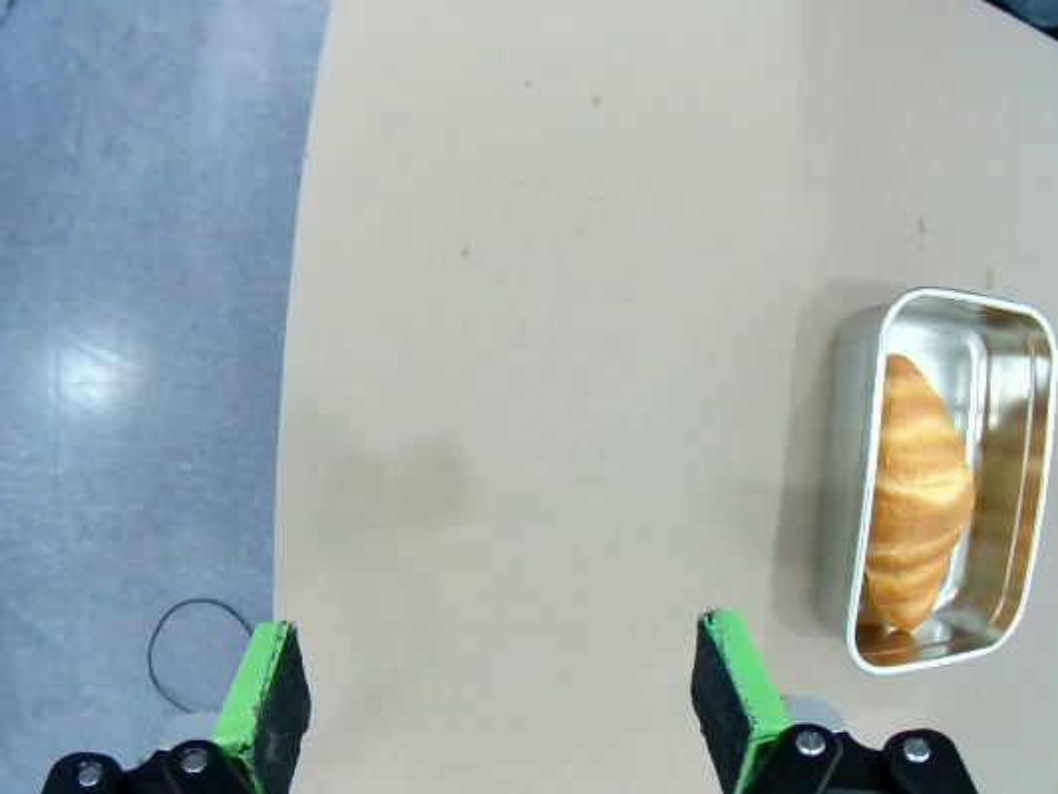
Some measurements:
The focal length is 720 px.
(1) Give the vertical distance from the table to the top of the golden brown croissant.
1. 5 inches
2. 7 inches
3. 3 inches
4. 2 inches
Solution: 4
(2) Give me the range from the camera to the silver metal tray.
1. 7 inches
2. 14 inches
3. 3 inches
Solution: 2
